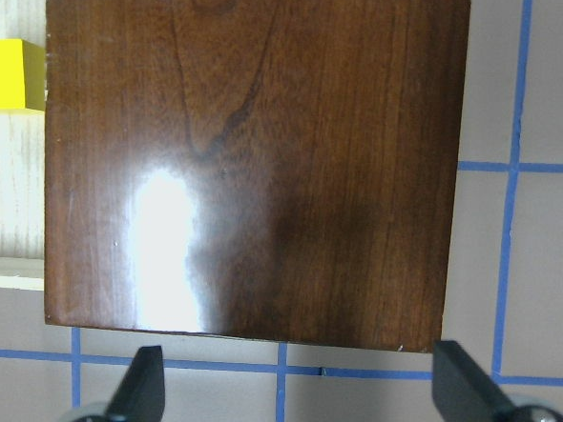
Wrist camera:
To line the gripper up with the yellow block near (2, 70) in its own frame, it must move 13.7 cm up.
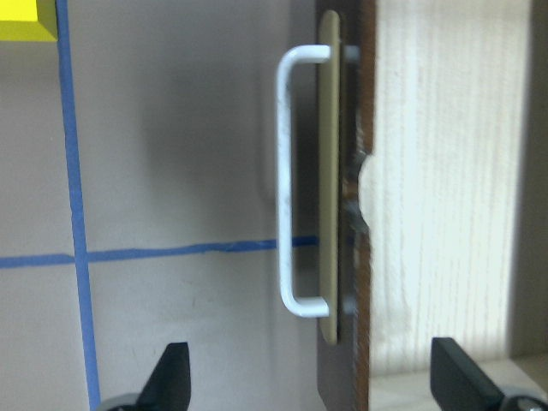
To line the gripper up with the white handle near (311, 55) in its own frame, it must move 14.5 cm up.
